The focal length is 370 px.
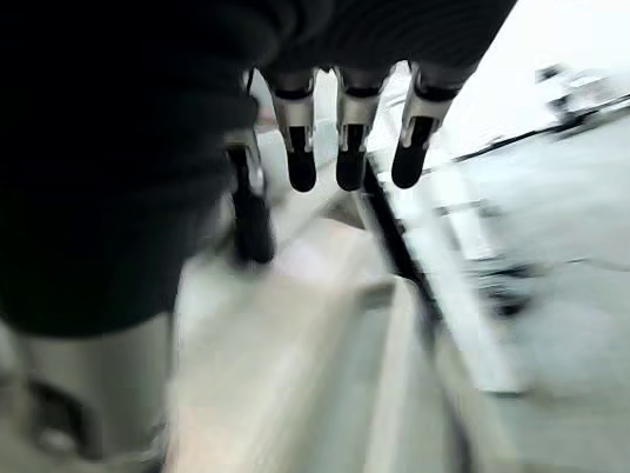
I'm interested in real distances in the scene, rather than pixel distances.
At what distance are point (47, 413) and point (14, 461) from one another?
113 mm

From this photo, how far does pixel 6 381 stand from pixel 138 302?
5.77 inches

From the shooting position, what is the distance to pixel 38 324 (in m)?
0.060

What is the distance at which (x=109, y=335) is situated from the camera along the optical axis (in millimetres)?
63

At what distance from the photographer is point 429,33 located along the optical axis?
0.251 feet

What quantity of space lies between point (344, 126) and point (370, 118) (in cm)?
1.3

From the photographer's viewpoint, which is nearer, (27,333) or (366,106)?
(27,333)

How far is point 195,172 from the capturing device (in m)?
0.061

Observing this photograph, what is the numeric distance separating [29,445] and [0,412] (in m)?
0.019

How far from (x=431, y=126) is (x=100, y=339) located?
12.8 centimetres

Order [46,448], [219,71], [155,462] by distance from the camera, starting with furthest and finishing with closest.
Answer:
[155,462] → [46,448] → [219,71]

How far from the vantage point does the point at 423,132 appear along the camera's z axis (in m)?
0.146

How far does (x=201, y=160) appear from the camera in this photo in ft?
0.198

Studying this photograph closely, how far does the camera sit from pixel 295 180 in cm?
18.1

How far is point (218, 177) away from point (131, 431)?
0.190ft

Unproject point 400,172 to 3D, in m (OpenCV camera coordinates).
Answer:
(0.039, -0.030, 0.172)

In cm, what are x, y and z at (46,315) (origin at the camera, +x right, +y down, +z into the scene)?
(-4.3, 1.3, 5.9)

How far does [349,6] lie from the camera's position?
0.069m

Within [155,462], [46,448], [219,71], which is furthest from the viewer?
[155,462]

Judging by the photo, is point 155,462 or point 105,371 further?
point 155,462

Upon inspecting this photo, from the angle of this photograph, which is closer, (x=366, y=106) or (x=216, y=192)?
(x=216, y=192)

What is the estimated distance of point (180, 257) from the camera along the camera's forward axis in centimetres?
6.9

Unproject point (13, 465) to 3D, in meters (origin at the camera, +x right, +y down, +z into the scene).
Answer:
(-0.119, 0.090, 0.144)
